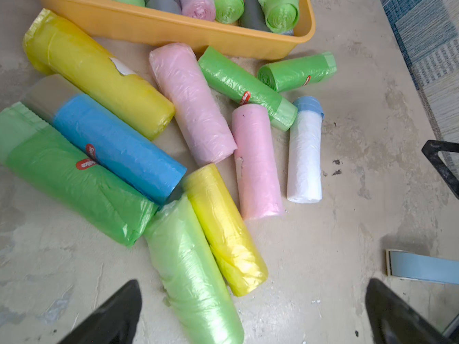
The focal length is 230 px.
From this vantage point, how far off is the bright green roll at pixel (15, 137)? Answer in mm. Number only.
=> 182
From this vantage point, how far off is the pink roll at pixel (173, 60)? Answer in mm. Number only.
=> 256
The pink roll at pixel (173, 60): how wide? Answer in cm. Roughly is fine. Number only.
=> 4
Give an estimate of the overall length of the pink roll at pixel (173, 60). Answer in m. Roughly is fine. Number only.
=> 0.13
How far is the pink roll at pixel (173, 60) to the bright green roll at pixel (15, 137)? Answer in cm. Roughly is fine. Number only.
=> 15
